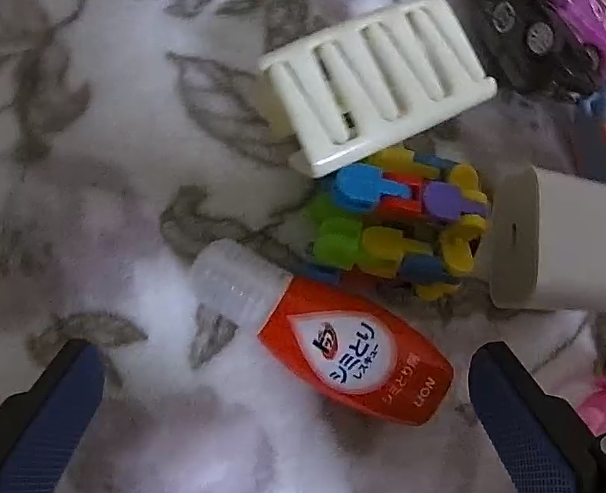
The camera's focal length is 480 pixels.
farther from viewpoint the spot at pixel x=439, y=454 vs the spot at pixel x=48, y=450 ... spot at pixel x=439, y=454
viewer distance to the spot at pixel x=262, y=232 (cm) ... 13.7
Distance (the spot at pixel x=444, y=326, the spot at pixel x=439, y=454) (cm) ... 4.1
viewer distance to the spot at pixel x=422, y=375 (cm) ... 12.0
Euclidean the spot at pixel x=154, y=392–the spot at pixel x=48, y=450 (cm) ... 4.8
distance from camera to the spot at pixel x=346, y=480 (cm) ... 13.2
